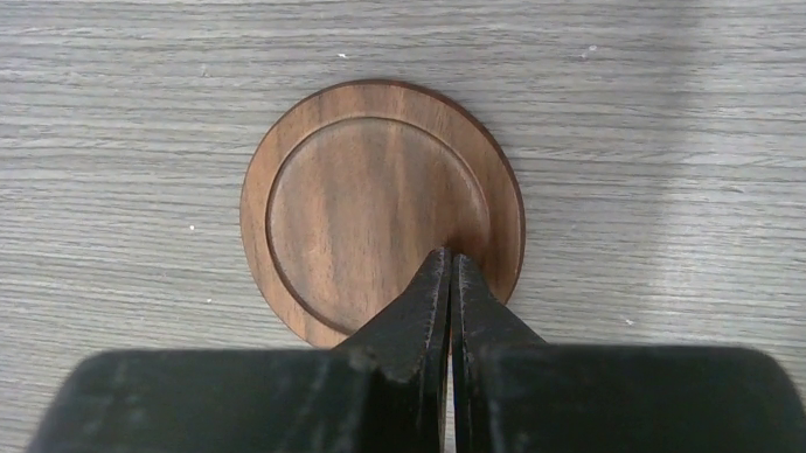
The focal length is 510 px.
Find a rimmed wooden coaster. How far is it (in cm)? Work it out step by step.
Pixel: (379, 181)
Edge pixels: (243, 238), (511, 170)
Size in pixels = √((511 - 243)² + (238 - 170)²) = 276 px
True size ≈ 8.8 cm
Distance = focal length × true size / size in pixels = 510 × 8.8 / 276 = 16.3 cm
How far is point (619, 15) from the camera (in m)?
0.141
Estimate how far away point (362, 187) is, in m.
0.153
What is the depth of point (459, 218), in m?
0.150
